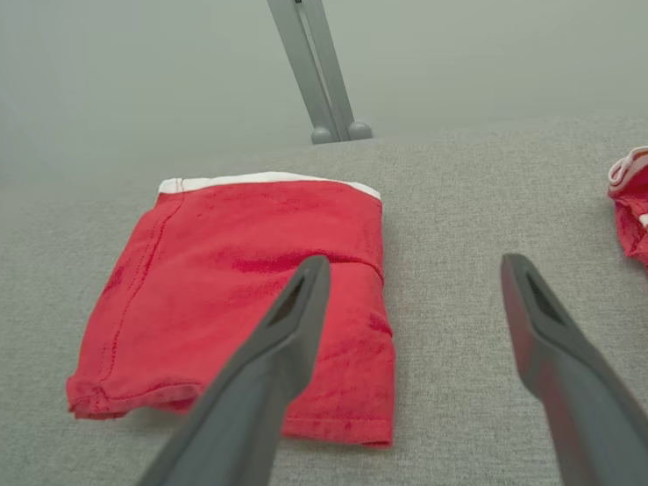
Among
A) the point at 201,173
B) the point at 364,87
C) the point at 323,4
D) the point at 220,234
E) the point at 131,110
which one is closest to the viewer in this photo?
the point at 220,234

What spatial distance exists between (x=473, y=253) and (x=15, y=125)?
0.994 meters

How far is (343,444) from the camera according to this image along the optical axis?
209 mm

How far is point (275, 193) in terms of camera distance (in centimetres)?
28.9

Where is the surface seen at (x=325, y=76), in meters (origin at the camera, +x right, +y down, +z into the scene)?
(0.004, -0.275, 0.717)

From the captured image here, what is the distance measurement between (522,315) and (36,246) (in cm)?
46.8

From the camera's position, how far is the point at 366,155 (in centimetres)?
41.4

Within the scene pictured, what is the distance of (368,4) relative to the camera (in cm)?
62.3

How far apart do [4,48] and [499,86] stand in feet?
2.792

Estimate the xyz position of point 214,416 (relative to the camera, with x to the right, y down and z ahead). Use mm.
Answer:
(-16, 26, 69)

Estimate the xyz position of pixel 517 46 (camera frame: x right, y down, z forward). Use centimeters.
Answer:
(29.2, -29.8, 60.7)

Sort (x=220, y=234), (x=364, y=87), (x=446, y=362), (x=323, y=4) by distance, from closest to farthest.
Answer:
(x=446, y=362) → (x=220, y=234) → (x=323, y=4) → (x=364, y=87)

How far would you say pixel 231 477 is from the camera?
0.203ft

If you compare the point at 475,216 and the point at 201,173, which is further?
the point at 201,173

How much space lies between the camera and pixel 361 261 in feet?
0.807

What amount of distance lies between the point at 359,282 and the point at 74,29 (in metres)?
0.775

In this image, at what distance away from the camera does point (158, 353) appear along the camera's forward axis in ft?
0.745

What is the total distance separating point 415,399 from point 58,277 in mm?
316

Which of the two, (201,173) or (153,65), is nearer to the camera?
(201,173)

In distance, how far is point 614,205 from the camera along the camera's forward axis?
263 millimetres

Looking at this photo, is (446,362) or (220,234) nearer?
(446,362)

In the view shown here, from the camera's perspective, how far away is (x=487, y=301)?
23.8 cm

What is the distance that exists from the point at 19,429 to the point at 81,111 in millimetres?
745
